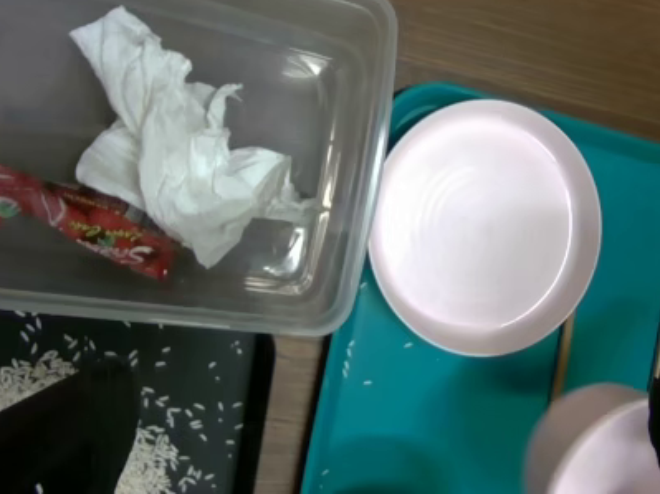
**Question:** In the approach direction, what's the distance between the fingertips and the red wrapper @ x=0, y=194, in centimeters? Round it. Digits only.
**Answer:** 20

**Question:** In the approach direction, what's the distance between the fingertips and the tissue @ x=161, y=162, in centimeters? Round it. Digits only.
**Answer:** 21

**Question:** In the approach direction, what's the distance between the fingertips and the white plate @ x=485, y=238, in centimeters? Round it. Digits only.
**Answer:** 28

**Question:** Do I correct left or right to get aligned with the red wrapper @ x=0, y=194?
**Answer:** left

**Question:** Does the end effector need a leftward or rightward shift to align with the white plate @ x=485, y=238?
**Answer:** right

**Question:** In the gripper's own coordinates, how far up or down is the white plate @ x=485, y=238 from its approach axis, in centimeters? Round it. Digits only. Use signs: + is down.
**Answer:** 13

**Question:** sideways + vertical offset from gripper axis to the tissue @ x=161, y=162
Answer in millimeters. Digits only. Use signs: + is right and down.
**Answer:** [-133, 42]

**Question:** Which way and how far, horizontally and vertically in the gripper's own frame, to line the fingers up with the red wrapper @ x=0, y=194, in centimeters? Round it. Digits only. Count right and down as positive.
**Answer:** [-22, 6]

